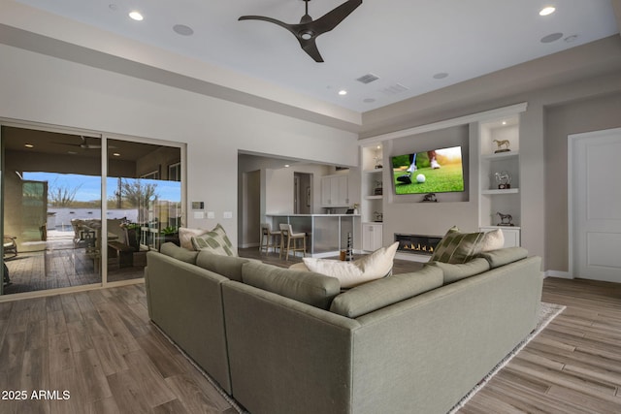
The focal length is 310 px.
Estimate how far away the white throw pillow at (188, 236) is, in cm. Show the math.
Opposite edges: (178, 232), (205, 232)
Actual size ≈ 27.2 cm
Size in the image = 205 - 178 = 27 px
Depth = focal length * actual size / size in the image = 310 * 27.2 / 27 = 312.3 cm
